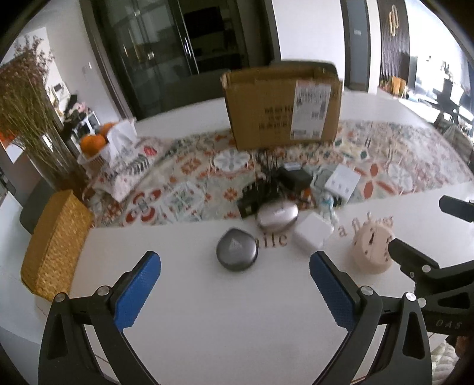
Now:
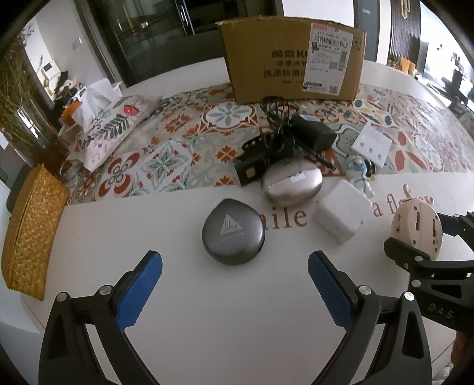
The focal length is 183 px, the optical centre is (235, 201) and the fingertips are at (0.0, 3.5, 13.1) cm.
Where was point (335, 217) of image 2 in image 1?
[305, 239]
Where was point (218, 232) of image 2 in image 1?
[227, 249]
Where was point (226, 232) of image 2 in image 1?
[232, 249]
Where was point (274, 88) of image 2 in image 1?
[267, 138]
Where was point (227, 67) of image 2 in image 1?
[230, 123]
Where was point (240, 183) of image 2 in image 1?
[241, 217]
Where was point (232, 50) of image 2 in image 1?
[233, 109]
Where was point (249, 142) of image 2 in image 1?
[248, 187]
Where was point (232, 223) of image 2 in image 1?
[236, 244]
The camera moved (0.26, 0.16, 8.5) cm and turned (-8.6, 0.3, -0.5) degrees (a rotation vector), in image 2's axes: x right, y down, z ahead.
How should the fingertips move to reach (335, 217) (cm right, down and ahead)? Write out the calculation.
Match in image 1: (305, 239)
Lens distortion: too large to triangulate
Depth ≈ 13.6 cm
Right of the camera ≈ 8.4 cm
Down from the camera ≈ 1.3 cm
From the fingertips = (right, down, depth) - fingertips = (8.4, 1.3, 13.6) - (0.0, 3.5, 13.1) = (8.4, -2.2, 0.5) cm
If I closed now, would that point be between the fingertips? no
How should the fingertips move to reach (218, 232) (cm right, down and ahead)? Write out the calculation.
Match in image 1: (227, 249)
Lens distortion: too large to triangulate
Depth ≈ 14.8 cm
Right of the camera = (x - centre x) * depth / focal length = (218 - 235) * 14.8 / 183 = -1.4 cm
Down from the camera = (y - centre y) * depth / focal length = (232 - 201) * 14.8 / 183 = 2.5 cm
From the fingertips = (right, down, depth) - fingertips = (-1.4, 2.5, 14.8) - (0.0, 3.5, 13.1) = (-1.4, -1.0, 1.7) cm
If I closed now, would that point be between the fingertips? no
